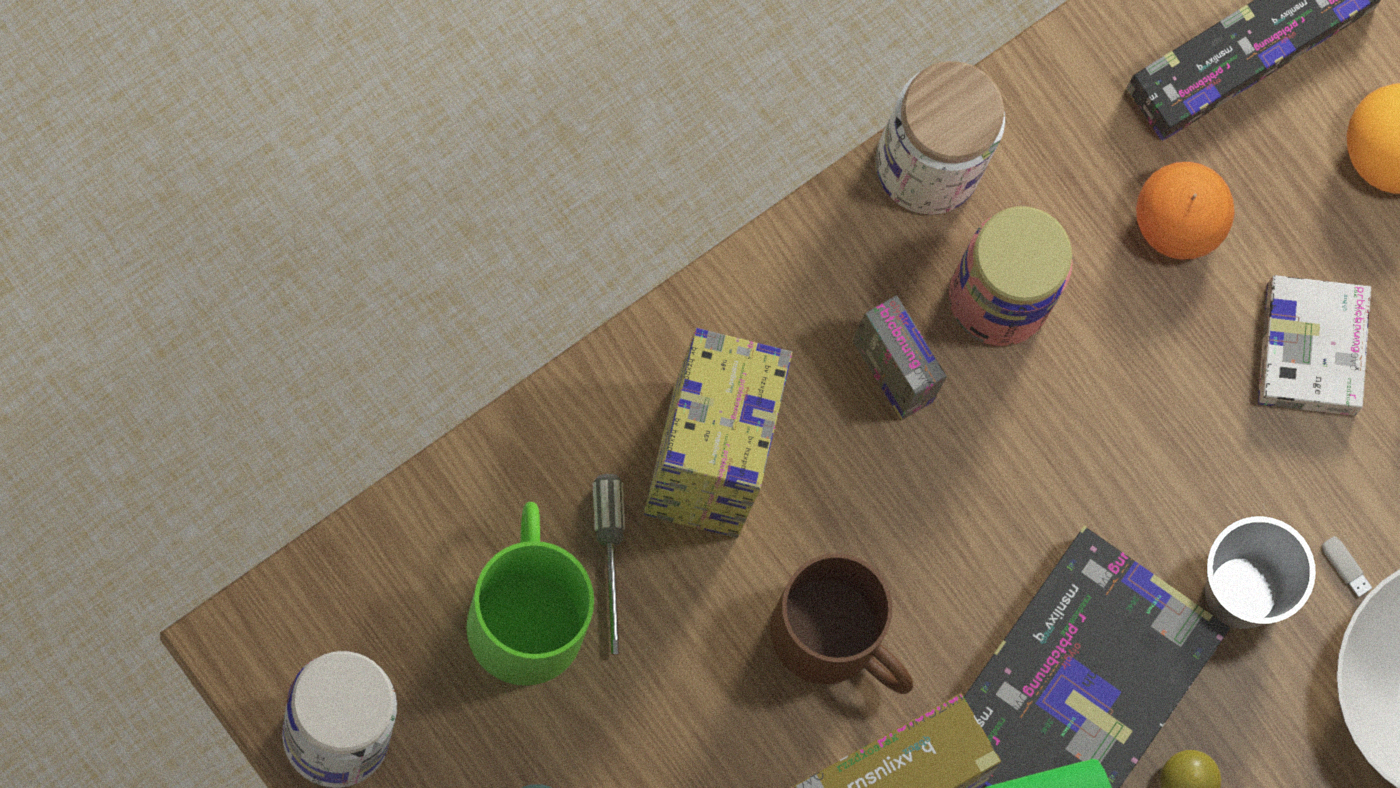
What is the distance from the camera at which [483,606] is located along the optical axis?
14.492ft

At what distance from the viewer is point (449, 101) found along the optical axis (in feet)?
17.757

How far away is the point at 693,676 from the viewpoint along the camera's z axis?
4423 millimetres

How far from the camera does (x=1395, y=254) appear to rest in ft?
14.909

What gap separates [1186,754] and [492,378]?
1.115 metres

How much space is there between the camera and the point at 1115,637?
4413 mm

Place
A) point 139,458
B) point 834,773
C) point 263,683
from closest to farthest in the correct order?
point 834,773
point 263,683
point 139,458

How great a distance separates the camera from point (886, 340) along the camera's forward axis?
4.412 metres

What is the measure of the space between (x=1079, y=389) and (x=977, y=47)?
3.329 ft

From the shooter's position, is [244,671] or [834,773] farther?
[244,671]

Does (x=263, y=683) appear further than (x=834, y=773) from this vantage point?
Yes

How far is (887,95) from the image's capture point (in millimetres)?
5450

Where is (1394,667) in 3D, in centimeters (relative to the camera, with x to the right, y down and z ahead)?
(49.3, 19.4, 446.6)

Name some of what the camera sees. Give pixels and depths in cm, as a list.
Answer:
- mug (836, 623): 443.8 cm
- box (899, 357): 441.0 cm

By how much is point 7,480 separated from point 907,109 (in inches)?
47.16

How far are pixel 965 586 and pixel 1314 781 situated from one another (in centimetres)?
28.2

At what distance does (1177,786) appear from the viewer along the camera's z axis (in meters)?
4.398

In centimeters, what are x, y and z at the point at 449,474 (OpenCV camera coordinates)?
(-17.7, 5.7, 444.1)
